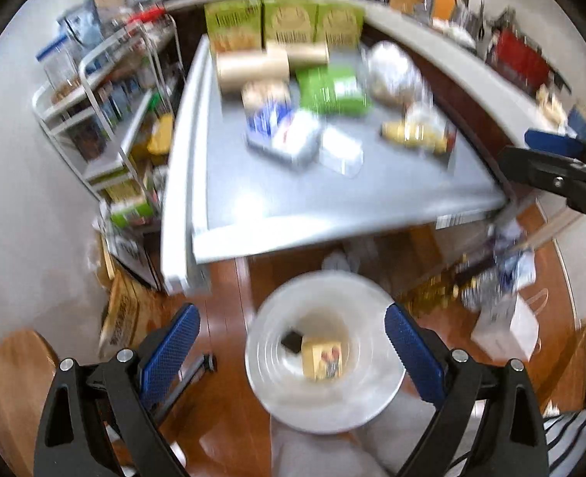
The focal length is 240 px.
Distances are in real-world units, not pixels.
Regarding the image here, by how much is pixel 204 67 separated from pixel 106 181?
495 mm

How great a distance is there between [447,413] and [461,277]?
2.691 feet

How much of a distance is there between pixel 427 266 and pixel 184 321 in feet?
1.456

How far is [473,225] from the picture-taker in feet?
0.903

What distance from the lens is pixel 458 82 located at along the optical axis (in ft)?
0.722

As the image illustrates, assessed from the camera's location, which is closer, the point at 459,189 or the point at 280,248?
the point at 280,248

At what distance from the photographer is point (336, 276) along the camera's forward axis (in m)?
0.395

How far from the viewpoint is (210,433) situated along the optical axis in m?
0.613

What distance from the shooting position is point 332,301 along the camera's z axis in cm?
47.5

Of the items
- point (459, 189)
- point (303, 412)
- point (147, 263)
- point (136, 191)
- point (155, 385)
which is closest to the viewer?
point (155, 385)

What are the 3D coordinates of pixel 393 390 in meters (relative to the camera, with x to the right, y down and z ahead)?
(0.174, 0.258, 0.319)

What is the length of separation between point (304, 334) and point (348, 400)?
0.231 metres

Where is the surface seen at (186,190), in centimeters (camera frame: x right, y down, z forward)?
(-8.8, -4.1, 18.1)

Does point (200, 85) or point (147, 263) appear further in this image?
point (147, 263)

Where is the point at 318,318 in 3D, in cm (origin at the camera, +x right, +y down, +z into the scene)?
(6.2, 19.3, 55.1)

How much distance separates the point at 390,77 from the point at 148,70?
2.889ft

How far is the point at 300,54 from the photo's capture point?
0.841 ft

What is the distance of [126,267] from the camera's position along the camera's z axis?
1.926ft

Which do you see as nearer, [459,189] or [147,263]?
[459,189]

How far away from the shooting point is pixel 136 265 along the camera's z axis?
2.182 feet

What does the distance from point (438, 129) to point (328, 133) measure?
0.130 meters

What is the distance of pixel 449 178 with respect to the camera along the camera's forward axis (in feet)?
0.723

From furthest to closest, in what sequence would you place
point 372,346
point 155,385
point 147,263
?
point 147,263
point 372,346
point 155,385
